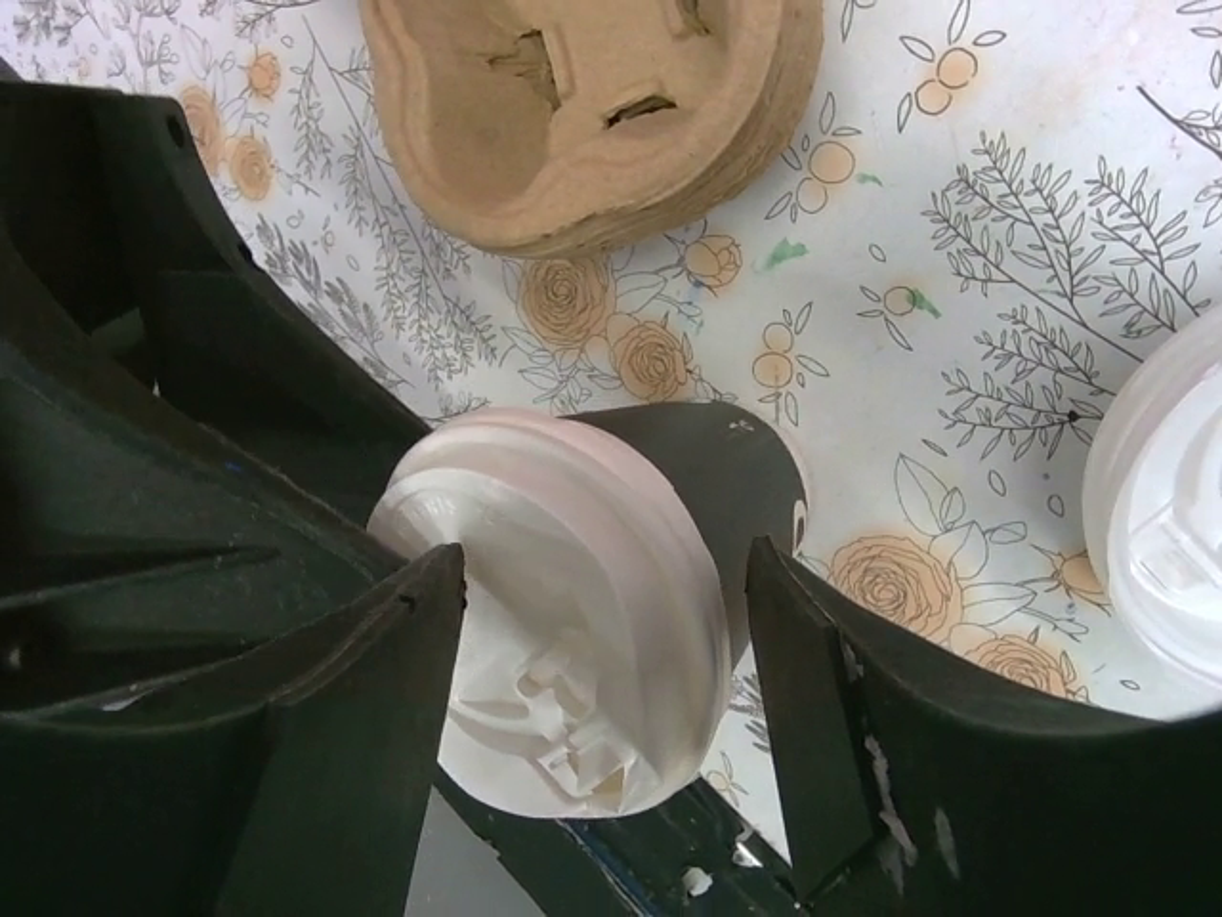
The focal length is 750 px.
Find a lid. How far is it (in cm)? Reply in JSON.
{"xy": [592, 673], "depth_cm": 14.0}
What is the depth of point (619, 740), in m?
0.14
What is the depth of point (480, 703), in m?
0.16
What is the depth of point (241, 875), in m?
0.06
